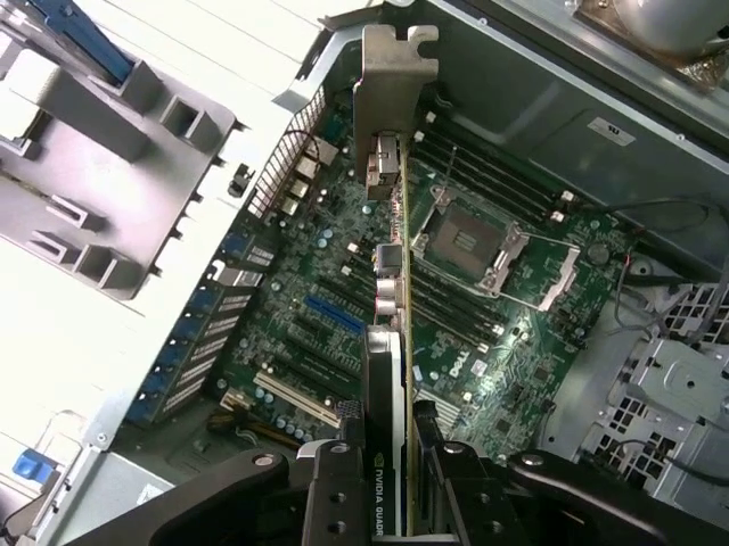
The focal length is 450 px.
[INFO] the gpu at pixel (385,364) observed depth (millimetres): 145
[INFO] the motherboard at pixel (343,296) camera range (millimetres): 404
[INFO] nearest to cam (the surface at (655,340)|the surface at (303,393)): surface at (655,340)
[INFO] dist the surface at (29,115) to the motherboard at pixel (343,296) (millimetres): 329
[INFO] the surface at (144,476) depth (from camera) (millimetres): 257
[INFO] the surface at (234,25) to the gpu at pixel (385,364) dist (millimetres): 417
